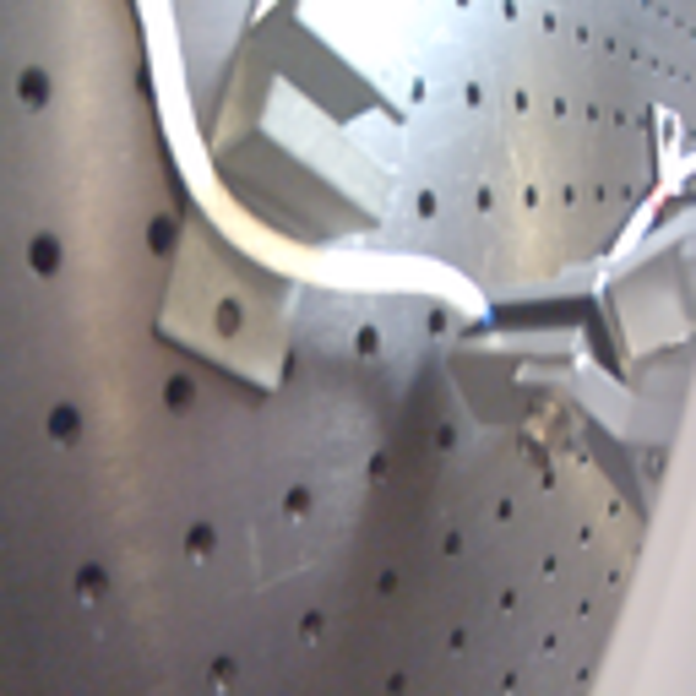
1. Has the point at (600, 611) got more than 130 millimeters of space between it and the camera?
Yes.
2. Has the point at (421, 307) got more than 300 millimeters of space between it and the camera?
No.
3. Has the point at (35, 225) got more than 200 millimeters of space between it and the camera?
No.
